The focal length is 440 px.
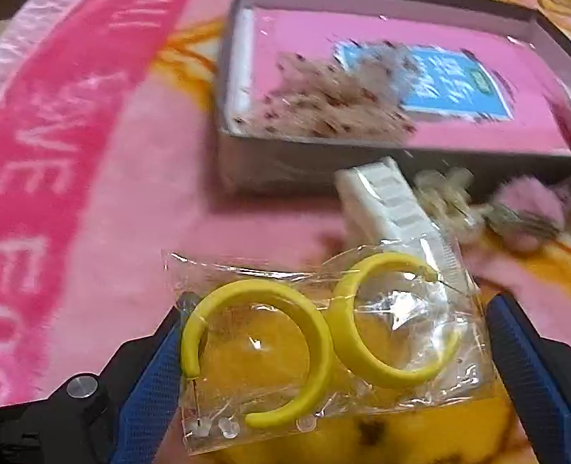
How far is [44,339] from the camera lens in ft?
0.54

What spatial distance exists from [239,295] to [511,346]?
0.212 ft

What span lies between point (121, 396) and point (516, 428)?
15.4 centimetres

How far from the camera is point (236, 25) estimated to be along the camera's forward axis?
0.951 ft

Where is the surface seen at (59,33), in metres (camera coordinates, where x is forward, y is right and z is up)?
(0.313, -0.202, 0.163)

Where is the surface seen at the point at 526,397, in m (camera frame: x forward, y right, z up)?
(0.080, 0.051, -0.037)

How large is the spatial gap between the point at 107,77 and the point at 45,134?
0.07 metres

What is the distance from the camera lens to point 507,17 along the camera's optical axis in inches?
14.12

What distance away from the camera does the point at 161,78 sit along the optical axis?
0.28 metres

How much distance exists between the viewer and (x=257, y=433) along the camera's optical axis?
0.10 m

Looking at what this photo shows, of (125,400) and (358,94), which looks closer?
(125,400)

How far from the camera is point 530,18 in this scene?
0.36m

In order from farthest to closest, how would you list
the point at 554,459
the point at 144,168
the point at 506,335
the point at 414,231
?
the point at 144,168, the point at 414,231, the point at 506,335, the point at 554,459

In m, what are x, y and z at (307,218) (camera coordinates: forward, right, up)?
(0.214, 0.011, 0.007)

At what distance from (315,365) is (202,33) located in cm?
29.8

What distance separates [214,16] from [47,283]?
0.26 m

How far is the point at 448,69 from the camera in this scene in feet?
1.00

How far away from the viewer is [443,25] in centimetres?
36.5

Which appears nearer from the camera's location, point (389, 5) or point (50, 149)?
point (50, 149)

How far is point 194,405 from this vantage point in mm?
109

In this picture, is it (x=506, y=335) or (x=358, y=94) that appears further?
(x=358, y=94)

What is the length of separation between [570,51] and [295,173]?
30.9 cm

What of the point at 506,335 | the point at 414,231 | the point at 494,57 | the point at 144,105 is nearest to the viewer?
the point at 506,335
